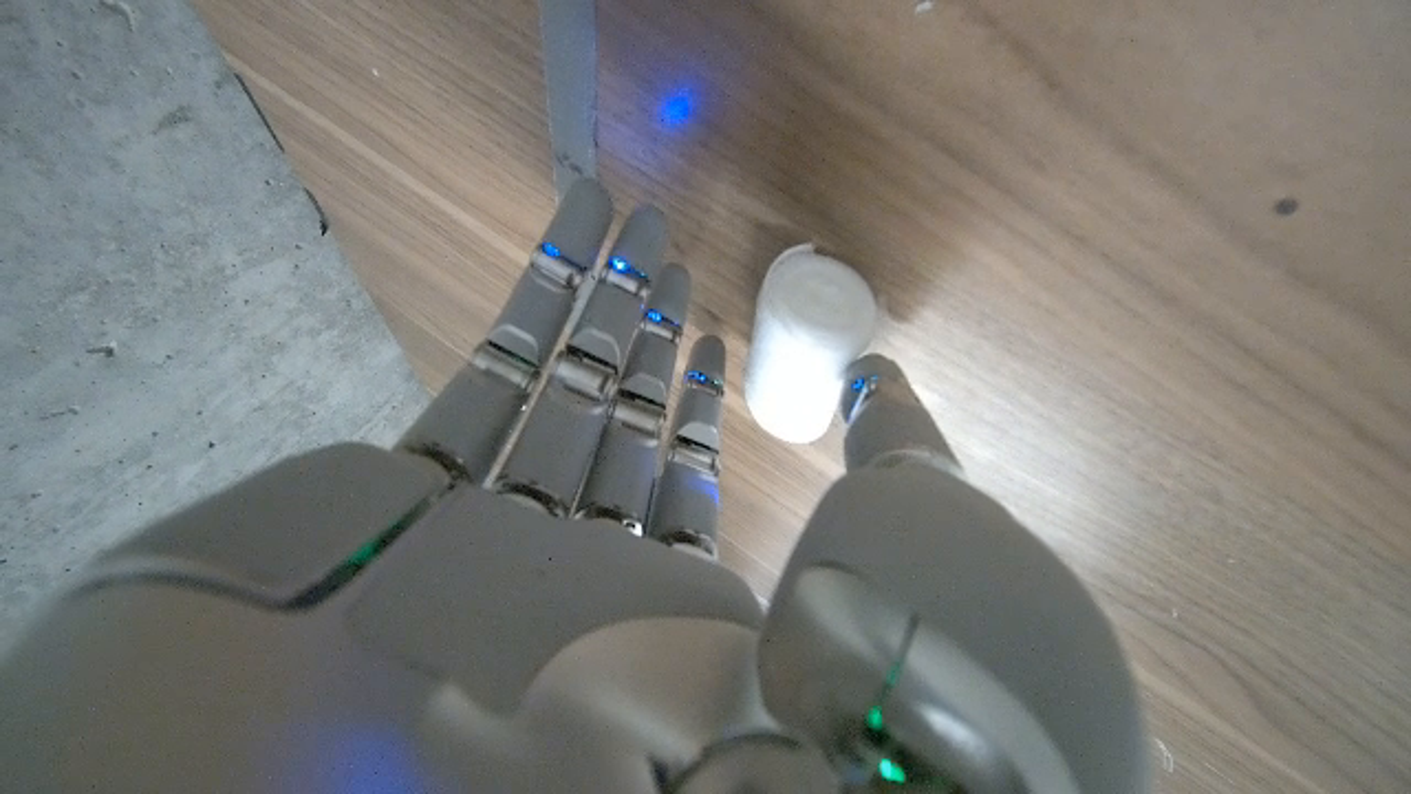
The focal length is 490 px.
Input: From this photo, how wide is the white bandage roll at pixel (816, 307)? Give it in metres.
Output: approx. 0.027 m
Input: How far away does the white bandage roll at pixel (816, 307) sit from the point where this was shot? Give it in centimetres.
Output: approx. 13.2 cm
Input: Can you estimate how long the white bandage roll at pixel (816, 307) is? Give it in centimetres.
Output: approx. 5.4 cm
